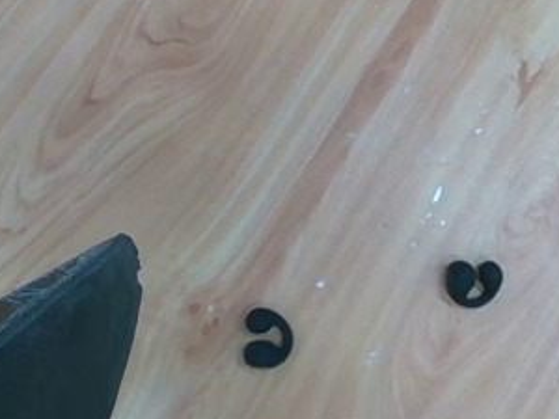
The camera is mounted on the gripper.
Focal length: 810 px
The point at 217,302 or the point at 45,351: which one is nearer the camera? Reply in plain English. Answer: The point at 45,351 is nearer.
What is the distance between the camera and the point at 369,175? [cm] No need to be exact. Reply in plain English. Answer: 39 centimetres from the camera.
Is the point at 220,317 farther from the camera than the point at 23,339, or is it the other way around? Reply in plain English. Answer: I'd go with the point at 220,317.
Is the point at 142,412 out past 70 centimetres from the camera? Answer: No
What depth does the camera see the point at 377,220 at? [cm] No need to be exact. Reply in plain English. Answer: I'd estimate 38 centimetres.
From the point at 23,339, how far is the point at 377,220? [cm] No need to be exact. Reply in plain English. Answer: Estimated: 29 centimetres.
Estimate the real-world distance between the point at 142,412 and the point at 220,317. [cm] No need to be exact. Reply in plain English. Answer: Around 5 centimetres.
